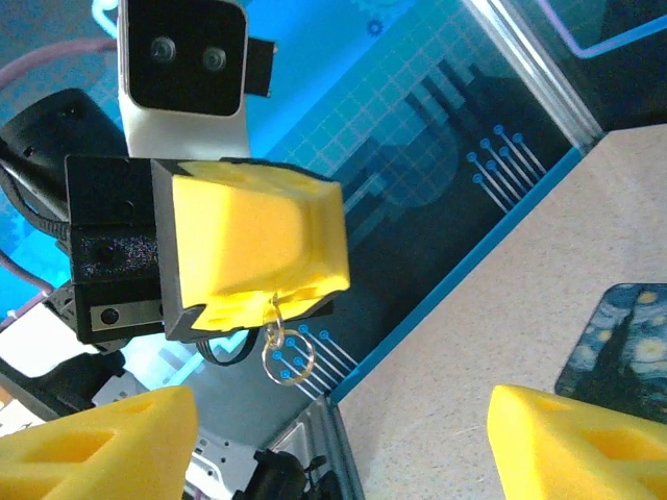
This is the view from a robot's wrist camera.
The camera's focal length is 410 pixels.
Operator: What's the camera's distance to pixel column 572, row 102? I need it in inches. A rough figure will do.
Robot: 30
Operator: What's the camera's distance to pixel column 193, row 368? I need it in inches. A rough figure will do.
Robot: 31
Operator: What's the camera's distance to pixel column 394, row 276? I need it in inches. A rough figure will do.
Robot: 32
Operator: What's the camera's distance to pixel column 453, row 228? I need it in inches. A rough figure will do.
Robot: 32
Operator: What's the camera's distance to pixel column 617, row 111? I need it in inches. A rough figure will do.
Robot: 28
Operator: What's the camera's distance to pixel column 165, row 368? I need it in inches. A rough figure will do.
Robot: 30
